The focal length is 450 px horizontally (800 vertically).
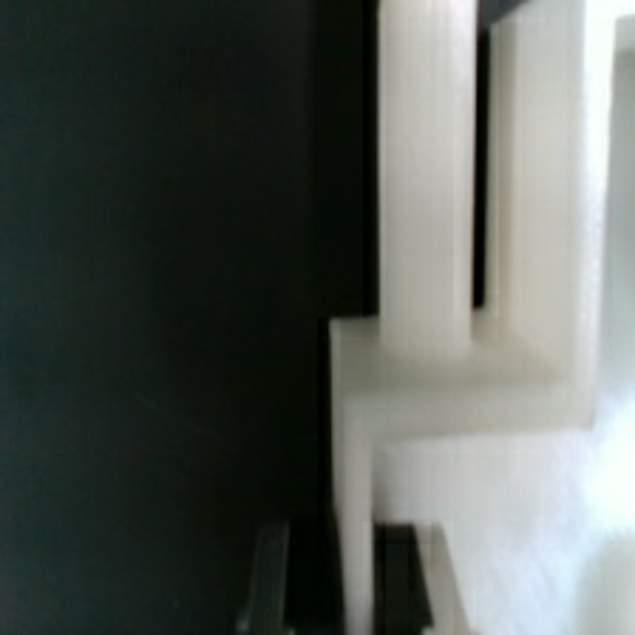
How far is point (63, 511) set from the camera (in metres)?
0.092

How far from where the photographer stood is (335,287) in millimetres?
89

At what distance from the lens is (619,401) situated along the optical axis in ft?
0.293

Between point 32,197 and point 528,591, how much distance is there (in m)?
0.107

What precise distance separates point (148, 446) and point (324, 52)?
0.183ft

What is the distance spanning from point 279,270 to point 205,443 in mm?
25

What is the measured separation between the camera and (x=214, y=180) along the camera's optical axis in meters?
0.086

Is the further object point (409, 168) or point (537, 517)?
point (537, 517)

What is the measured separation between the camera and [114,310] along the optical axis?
0.088 metres

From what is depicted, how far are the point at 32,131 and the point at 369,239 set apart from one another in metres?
0.064

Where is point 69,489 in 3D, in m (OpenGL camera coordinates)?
(-0.051, -0.020, -0.091)

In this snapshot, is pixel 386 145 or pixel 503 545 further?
pixel 503 545

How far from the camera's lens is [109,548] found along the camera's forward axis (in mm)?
93

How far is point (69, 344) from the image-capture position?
3.47 inches

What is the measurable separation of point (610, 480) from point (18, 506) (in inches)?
4.74

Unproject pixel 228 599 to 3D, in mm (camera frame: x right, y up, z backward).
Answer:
(-20, -34, -95)

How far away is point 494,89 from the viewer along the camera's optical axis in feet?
0.268

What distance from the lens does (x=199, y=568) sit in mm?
94

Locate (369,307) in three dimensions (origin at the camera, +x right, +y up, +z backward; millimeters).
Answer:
(10, 1, -89)

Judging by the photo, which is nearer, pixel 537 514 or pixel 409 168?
pixel 409 168
